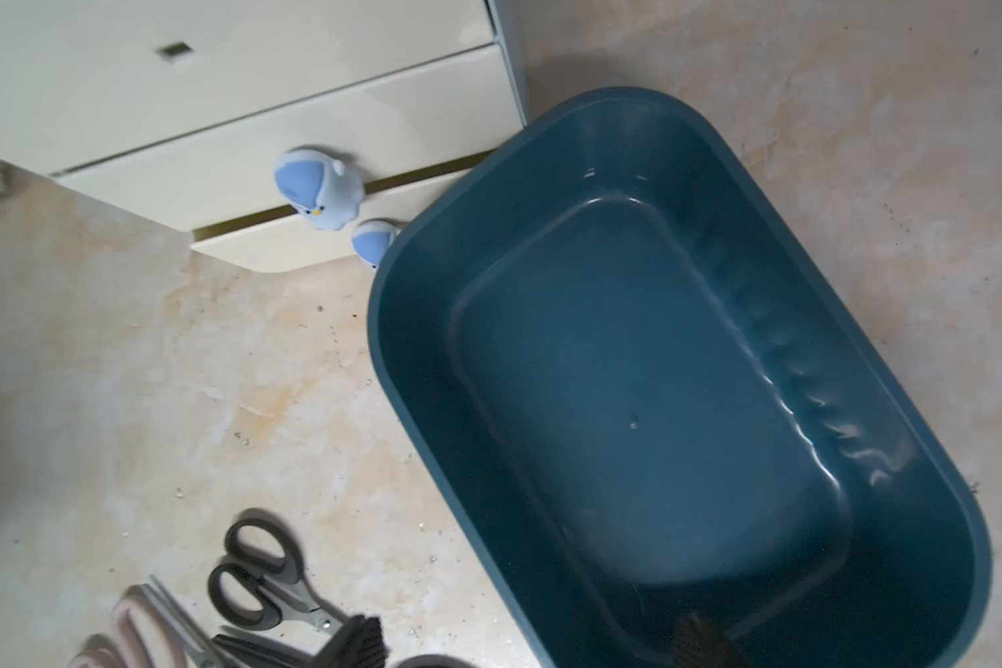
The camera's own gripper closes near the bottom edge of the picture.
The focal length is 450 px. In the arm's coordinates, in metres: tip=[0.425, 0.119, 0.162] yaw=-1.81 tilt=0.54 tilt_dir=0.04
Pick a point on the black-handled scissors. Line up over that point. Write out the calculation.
Black-handled scissors: at (269, 577)
Going straight down, the gripper lands at: (562, 507)
Offset right in the picture: about -0.174 m
Offset up in the picture: about -0.047 m
Picture right, in the arm's axes = (cos(yaw), sin(yaw)) = (cos(-1.81), sin(-1.81)) = (-0.237, -0.972)
Picture up, in the arm's axes = (-sin(yaw), cos(yaw)) = (0.972, -0.237)
Move = offset right * picture right + offset up * picture up = -0.174 * (-0.237, -0.972) + (-0.047) * (0.972, -0.237) = (-0.004, 0.180) m
Goal = tip + move = (0.425, 0.119) + (-0.004, 0.180) = (0.421, 0.299) m
Length of the move = sqrt((-0.004)^2 + 0.180^2) = 0.180 m
Lined up already (within 0.02 m)? 0.180 >= 0.02, so no
